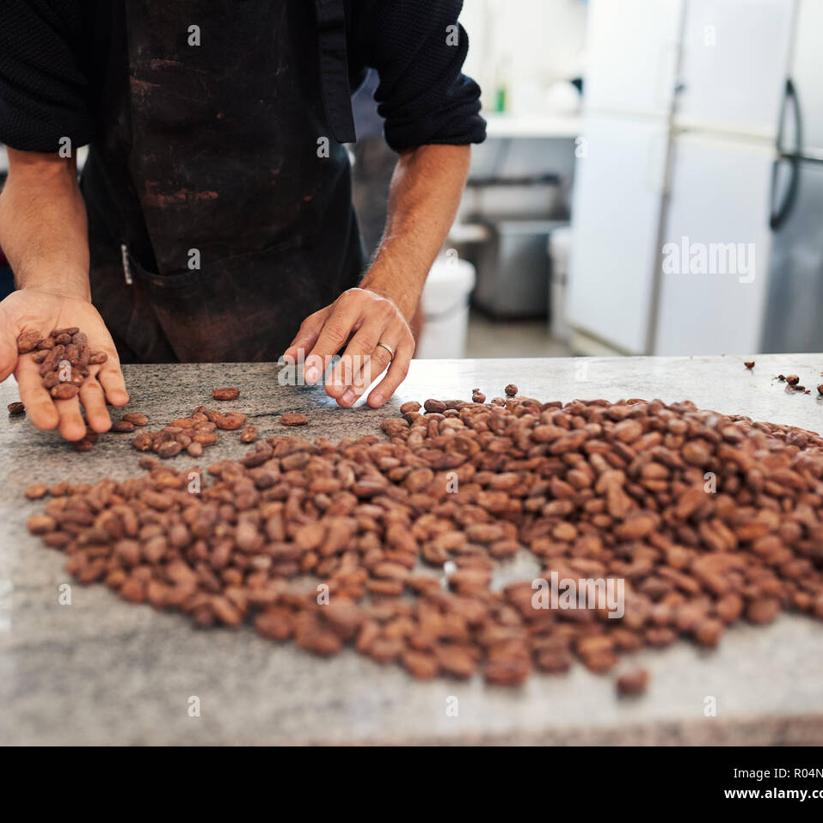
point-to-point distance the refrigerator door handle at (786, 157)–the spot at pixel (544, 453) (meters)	1.93
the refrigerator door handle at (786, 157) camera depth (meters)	2.99
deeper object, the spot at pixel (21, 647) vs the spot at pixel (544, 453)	spot at pixel (544, 453)
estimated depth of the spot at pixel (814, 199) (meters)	2.91
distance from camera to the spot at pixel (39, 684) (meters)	1.12
